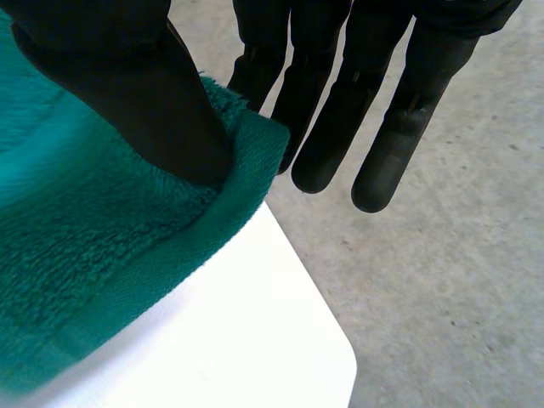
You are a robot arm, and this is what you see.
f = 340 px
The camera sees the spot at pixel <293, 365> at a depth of 52.3 centimetres.
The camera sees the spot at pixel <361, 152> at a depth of 65.2 centimetres.
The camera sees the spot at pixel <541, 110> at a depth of 52.9 centimetres.
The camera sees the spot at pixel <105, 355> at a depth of 31.1 centimetres.
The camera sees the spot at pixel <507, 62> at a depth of 53.5 centimetres.
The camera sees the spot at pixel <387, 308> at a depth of 68.5 centimetres.
